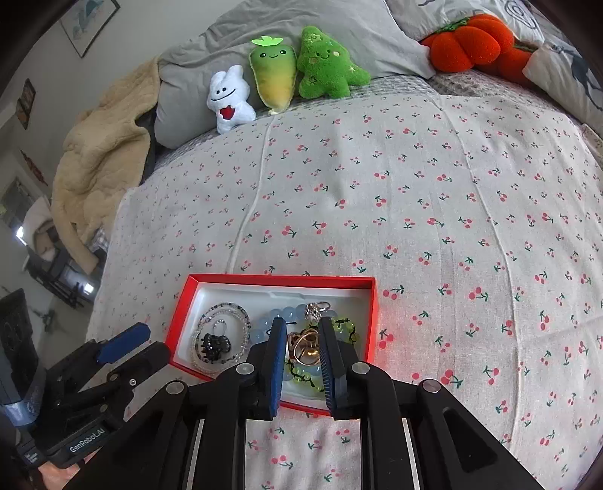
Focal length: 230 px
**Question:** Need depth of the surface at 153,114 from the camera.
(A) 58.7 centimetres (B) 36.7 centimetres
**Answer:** A

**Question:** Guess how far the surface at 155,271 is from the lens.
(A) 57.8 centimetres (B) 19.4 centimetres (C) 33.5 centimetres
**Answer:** C

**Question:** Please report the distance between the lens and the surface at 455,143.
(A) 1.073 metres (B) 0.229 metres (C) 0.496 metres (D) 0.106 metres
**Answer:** B

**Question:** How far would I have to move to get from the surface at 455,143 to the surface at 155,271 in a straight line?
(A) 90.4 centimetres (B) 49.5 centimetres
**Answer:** B

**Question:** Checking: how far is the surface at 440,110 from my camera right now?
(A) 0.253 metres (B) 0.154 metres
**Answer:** A

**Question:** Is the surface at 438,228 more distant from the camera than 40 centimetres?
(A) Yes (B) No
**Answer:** B

